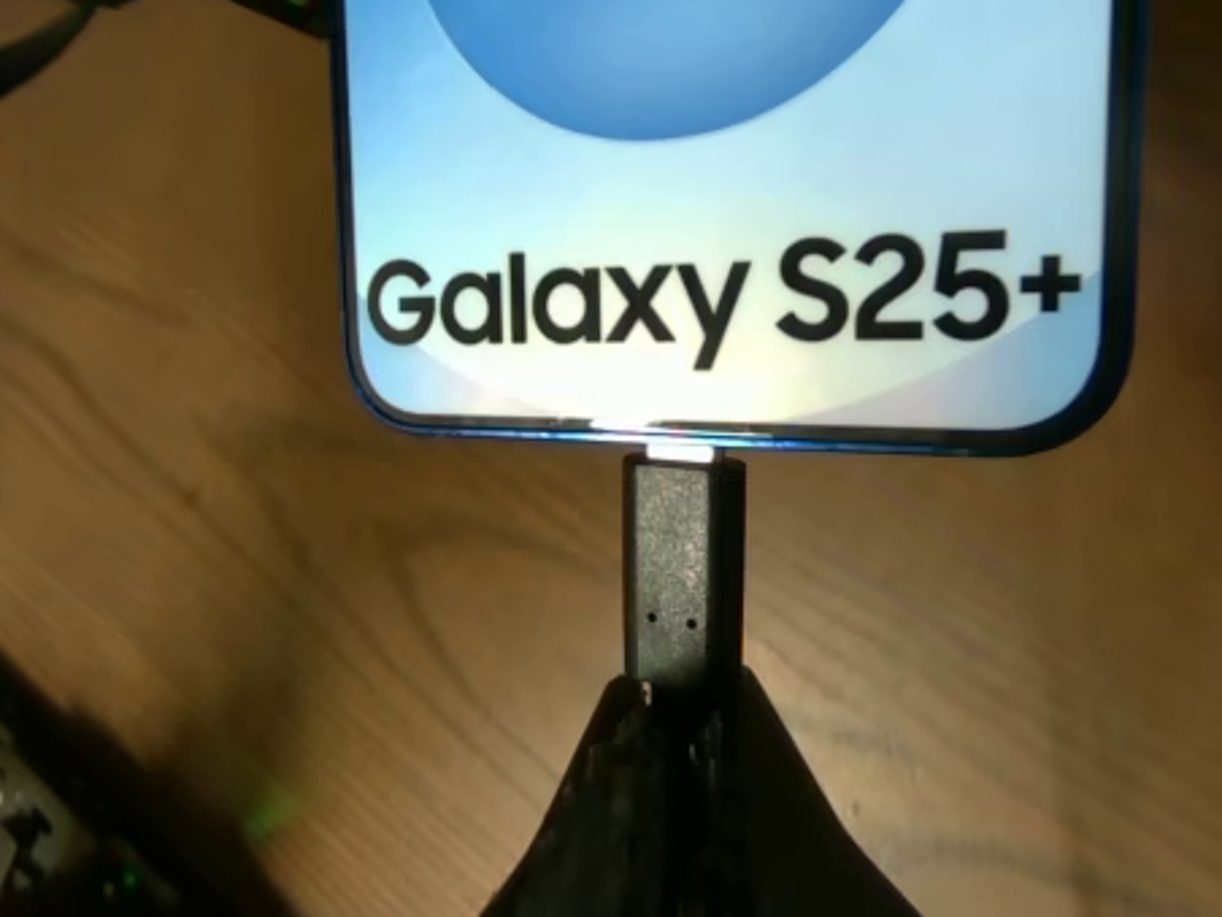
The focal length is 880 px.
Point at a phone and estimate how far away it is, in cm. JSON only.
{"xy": [739, 171], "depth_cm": 7.8}
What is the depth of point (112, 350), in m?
0.43
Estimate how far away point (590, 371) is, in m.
0.08
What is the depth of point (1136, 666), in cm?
24.9
